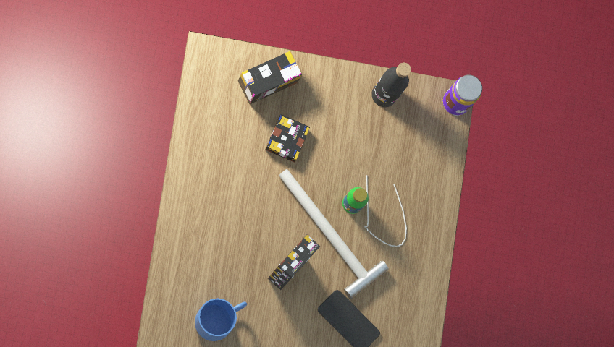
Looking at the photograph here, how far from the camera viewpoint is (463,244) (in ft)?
19.477

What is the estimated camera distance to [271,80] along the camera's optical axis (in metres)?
4.933

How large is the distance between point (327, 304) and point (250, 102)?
0.493 metres

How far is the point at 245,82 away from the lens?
4.934m

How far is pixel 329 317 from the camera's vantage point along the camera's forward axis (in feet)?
16.104

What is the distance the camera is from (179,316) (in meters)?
4.865

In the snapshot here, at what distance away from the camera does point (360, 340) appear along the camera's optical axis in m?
4.909

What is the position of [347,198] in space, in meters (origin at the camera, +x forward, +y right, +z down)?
(4.915, 0.090, 0.056)

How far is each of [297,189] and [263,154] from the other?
0.116 m

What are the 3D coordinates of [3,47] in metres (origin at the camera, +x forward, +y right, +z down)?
(5.854, -0.811, -0.338)

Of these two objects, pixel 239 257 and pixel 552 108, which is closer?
pixel 239 257

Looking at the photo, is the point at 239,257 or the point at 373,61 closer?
the point at 239,257

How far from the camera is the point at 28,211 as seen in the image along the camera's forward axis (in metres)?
5.771

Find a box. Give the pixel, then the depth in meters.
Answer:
(269, 77), 4.934 meters

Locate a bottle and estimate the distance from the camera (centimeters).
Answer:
(391, 85), 489.2 centimeters

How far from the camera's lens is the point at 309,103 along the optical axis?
501.6 cm

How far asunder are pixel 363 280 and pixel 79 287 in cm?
110.4

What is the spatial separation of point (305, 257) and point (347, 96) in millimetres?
465
